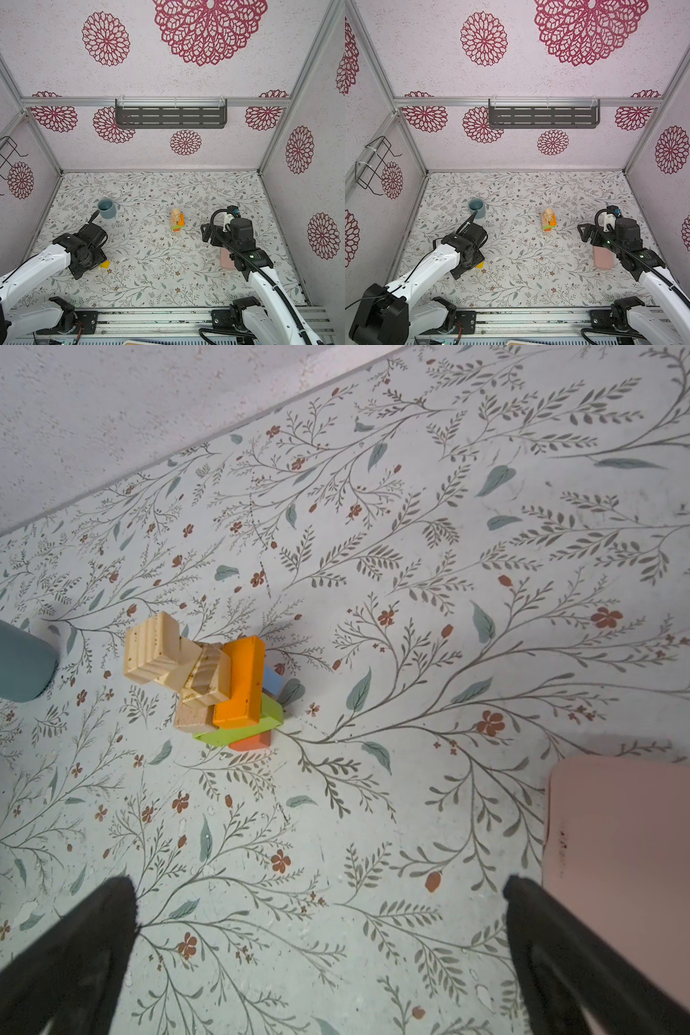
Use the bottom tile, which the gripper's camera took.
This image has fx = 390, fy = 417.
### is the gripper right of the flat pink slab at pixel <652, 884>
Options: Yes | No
No

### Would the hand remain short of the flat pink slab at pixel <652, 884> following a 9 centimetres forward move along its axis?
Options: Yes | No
No

